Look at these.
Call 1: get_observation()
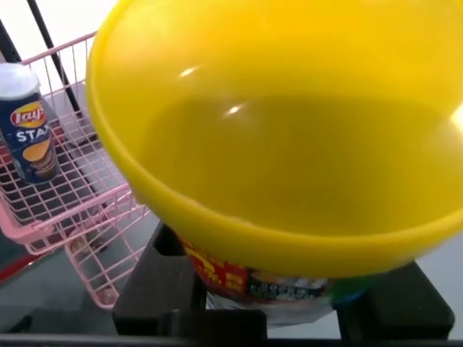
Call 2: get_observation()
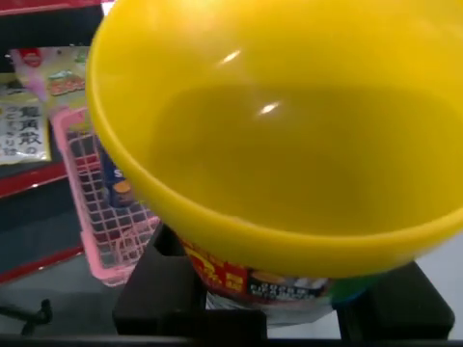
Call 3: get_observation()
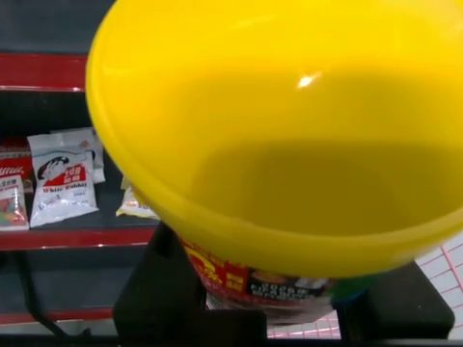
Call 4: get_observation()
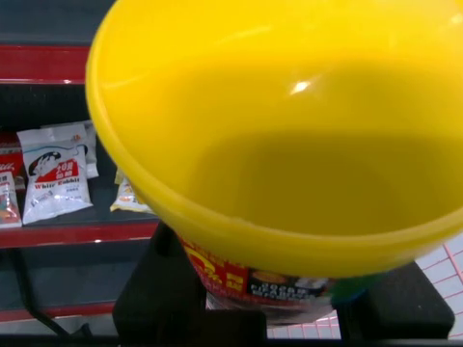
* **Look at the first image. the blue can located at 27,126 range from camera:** 45.1 centimeters
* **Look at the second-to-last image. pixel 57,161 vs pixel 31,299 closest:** pixel 57,161
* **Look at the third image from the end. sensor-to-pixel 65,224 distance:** 100.0 centimeters
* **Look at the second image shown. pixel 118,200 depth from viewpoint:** 53.6 centimeters
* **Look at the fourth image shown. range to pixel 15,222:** 64.2 centimeters
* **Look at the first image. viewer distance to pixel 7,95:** 40.2 centimeters
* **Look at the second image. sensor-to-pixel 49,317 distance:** 95.0 centimeters
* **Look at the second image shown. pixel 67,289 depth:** 99.1 centimeters
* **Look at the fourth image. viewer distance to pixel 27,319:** 92.8 centimeters
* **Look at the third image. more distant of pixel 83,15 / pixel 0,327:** pixel 0,327
